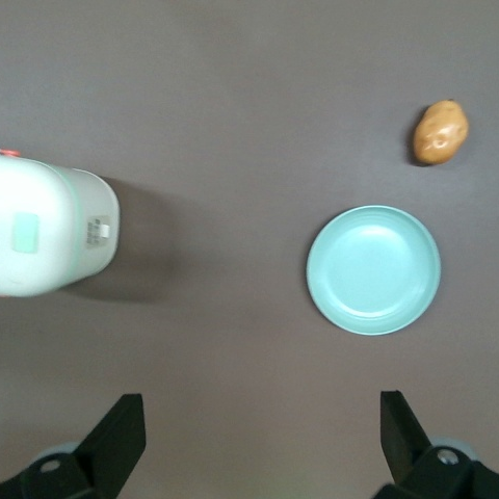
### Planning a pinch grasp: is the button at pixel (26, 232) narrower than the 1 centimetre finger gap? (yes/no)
No

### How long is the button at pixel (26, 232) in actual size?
About 4.5 centimetres.

